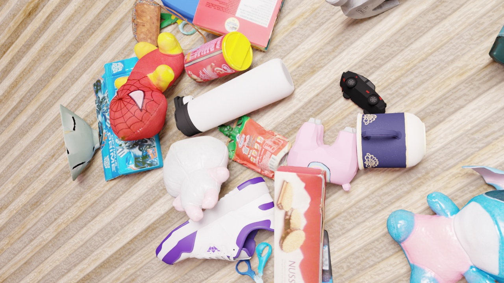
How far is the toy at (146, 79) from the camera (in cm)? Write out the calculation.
Edges: (166, 32), (127, 140)
True span ≈ 22.0 cm
Span in pixels = sqrt((166 - 127)^2 + (140 - 32)^2) = 115 px
Focal length ≈ 360 px
Depth = focal length * true span / span in pixels = 360 * 22.0 / 115 = 68.9 cm
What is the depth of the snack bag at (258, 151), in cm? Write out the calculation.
Edges: (218, 126), (280, 161)
True span ≈ 13.0 cm
Span in pixels = sqrt((280 - 218)^2 + (161 - 126)^2) = 71 px
Depth = focal length * true span / span in pixels = 360 * 13.0 / 71 = 65.9 cm
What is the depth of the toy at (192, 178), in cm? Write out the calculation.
Edges: (196, 136), (196, 221)
True span ≈ 14.7 cm
Span in pixels = 221 - 136 = 85 px
Depth = focal length * true span / span in pixels = 360 * 14.7 / 85 = 62.3 cm
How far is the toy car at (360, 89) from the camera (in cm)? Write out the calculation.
Edges: (341, 77), (385, 111)
True span ≈ 9.0 cm
Span in pixels = sqrt((385 - 341)^2 + (111 - 77)^2) = 56 px
Depth = focal length * true span / span in pixels = 360 * 9.0 / 56 = 57.9 cm
